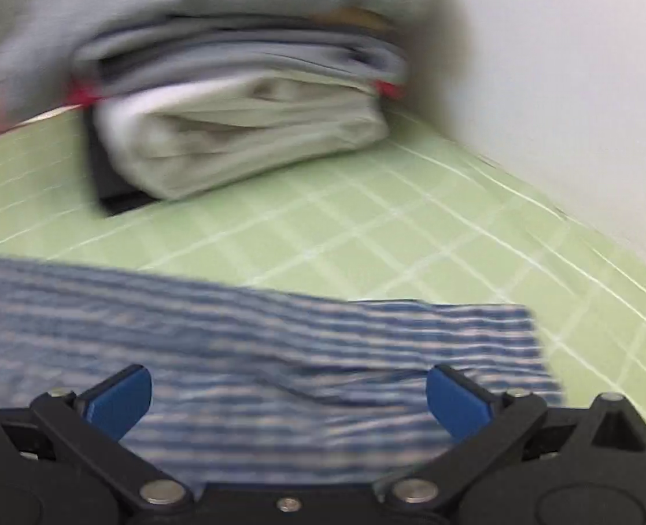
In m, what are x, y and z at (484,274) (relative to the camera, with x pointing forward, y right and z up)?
(0.266, 0.105, -0.008)

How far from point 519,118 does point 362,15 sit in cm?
15.2

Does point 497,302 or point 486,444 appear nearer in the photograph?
point 486,444

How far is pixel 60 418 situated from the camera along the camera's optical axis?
69 millimetres

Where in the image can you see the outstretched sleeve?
[226,340]

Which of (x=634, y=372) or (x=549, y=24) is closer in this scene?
(x=634, y=372)

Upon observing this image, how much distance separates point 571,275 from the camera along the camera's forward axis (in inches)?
10.64

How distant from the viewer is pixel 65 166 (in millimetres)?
333

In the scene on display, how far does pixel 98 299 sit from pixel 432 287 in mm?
194

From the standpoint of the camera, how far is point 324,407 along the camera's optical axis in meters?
0.184

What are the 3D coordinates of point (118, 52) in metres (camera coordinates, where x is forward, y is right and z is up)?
(0.216, -0.122, 0.128)

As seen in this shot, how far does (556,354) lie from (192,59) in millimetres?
283

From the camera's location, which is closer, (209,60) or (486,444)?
(486,444)

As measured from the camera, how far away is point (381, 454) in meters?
0.168

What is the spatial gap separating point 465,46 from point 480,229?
0.530ft

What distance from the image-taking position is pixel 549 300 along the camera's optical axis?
25.2 cm

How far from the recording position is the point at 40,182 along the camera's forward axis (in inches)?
12.39

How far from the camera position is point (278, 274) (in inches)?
10.06
